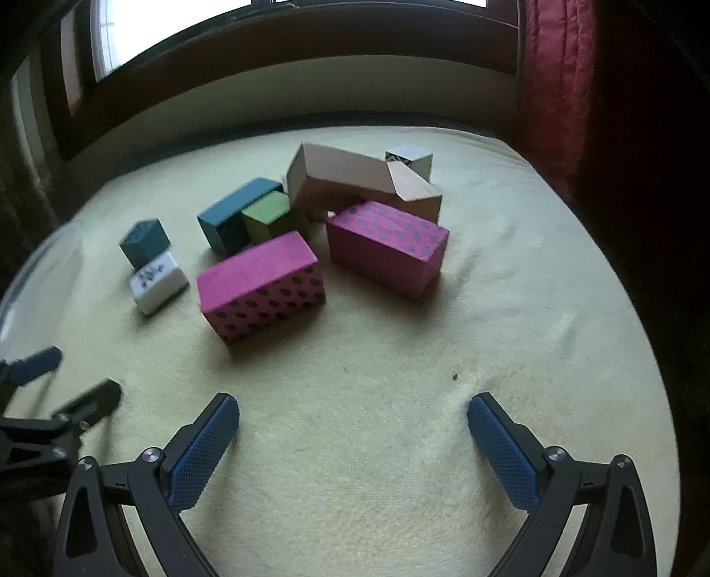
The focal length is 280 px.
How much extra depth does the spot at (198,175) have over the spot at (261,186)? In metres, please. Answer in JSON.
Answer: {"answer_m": 0.128}
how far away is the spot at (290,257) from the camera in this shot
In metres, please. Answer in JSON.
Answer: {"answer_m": 0.127}
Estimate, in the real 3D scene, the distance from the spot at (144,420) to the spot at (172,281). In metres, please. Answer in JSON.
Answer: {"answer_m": 0.086}
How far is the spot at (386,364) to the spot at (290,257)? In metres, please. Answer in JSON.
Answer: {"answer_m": 0.065}
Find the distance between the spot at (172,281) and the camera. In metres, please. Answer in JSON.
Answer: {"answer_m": 0.149}
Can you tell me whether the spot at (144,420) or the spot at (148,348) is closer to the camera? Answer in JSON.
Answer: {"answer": "spot at (144,420)"}
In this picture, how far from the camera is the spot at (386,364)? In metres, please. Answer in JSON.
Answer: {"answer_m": 0.120}
